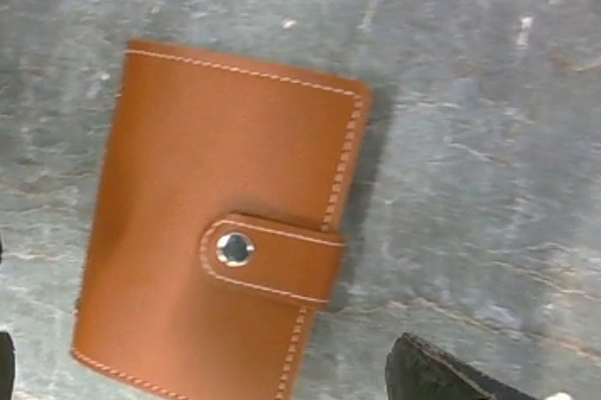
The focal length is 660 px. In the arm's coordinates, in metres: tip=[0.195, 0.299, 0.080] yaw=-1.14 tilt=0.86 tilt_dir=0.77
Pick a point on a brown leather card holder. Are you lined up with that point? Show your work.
Brown leather card holder: pixel (230, 161)
Spot straight below the gripper: (257, 318)
Gap right in the picture ~ -0.007 m
Gap up in the picture ~ 0.046 m
Picture right, in the arm's axes = (cos(yaw), sin(yaw)) = (cos(-1.14), sin(-1.14)) = (0.418, -0.909)
Picture up, in the arm's axes = (-sin(yaw), cos(yaw)) = (0.909, 0.418)
Move = gap right * picture right + gap up * picture up = -0.007 * (0.418, -0.909) + 0.046 * (0.909, 0.418) = (0.039, 0.026) m
New position = tip + move = (0.195, 0.299) + (0.039, 0.026) = (0.234, 0.325) m
Length of the move = sqrt(0.039**2 + 0.026**2) = 0.047 m
Lined up (within 0.02 m)? 0.047 >= 0.02, so no
